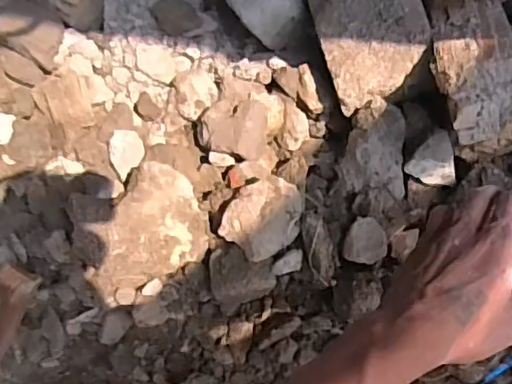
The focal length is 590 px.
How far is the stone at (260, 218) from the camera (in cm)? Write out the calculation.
Edge pixels: (292, 184), (240, 248)
Physical size ≈ 7.6 cm
Apparent size = √((292 - 240)² + (248 - 184)²) = 82 px
Depth = focal length × physical size / apparent size = 590 × 7.6 / 82 = 54.7 cm
